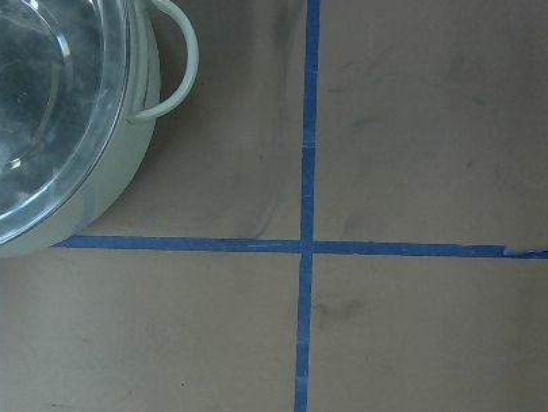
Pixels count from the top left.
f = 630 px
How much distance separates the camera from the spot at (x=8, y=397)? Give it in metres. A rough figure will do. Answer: 0.47 meters
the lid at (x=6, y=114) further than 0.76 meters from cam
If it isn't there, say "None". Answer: no
